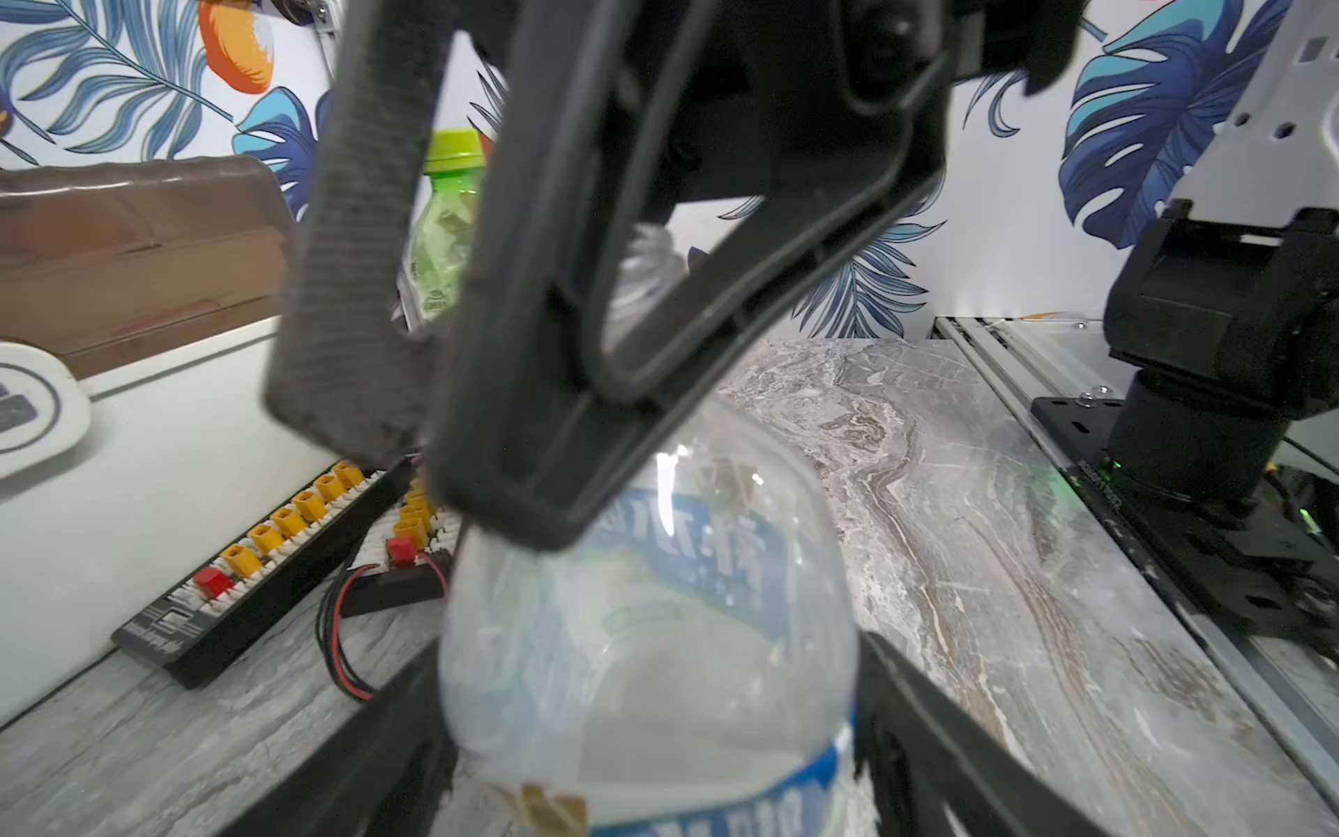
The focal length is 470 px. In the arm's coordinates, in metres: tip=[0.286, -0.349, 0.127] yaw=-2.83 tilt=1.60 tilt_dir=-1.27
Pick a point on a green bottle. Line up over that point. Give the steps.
Green bottle: pixel (441, 239)
Where the gripper would land: below the picture
Error right in the picture ≈ -0.104 m
Error up in the picture ≈ 0.180 m
Picture right, in the arm's axes = (cos(yaw), sin(yaw)) = (cos(-2.83), sin(-2.83)) = (-0.952, -0.307)
Picture up, in the arm's axes = (-sin(yaw), cos(yaw)) = (0.307, -0.952)
Move = error right * picture right + error up * picture up = -0.104 * (-0.952, -0.307) + 0.180 * (0.307, -0.952) = (0.154, -0.139) m
Target = tip + move = (0.286, -0.349) + (0.154, -0.139) = (0.440, -0.488) m
Length of the move = sqrt(0.154^2 + (-0.139)^2) = 0.207 m
Lined up already (within 0.02 m)? 0.207 >= 0.02, so no
